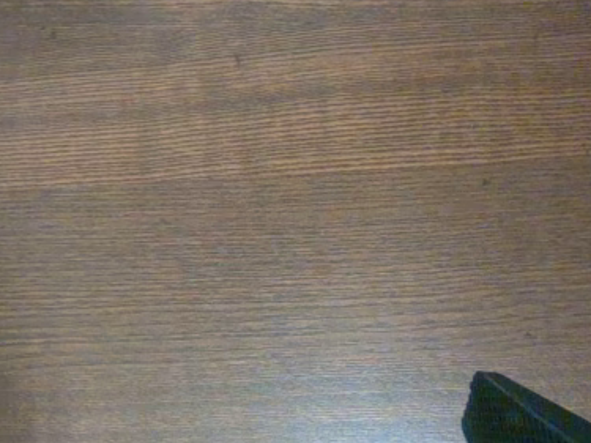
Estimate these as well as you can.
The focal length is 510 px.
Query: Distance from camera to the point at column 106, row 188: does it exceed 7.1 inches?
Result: Yes
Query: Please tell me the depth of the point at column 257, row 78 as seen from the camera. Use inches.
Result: 11.9 inches
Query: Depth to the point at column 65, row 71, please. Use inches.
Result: 11.3 inches
